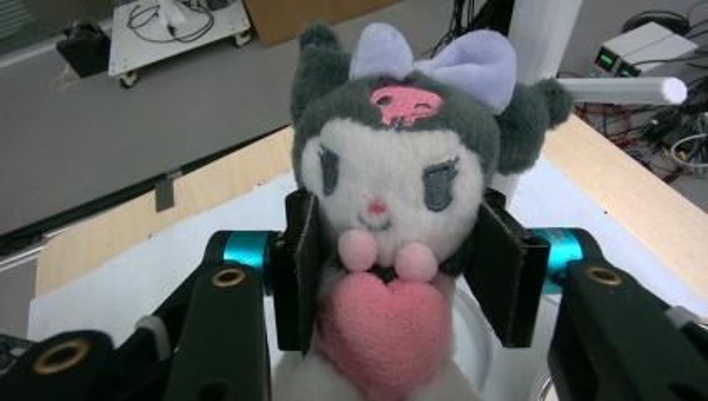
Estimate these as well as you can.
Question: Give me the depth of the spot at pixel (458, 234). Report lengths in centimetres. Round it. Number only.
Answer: 9

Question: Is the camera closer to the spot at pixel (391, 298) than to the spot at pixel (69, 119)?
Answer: yes

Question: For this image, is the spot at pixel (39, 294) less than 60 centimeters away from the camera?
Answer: yes

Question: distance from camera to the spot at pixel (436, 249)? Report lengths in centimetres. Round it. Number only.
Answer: 9

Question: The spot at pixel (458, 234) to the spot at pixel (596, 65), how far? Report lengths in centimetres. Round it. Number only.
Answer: 136

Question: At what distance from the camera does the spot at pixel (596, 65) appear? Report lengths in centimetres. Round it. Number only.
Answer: 114

